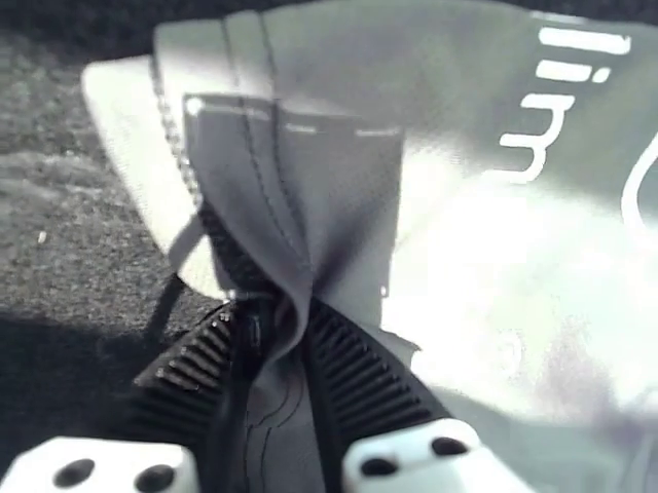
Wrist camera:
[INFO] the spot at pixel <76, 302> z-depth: 12.4 centimeters
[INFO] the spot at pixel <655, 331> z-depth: 13.9 centimeters
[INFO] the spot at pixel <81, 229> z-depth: 11.7 centimeters
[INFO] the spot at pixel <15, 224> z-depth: 11.5 centimeters
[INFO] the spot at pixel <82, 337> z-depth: 12.8 centimeters
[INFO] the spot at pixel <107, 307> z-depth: 12.5 centimeters
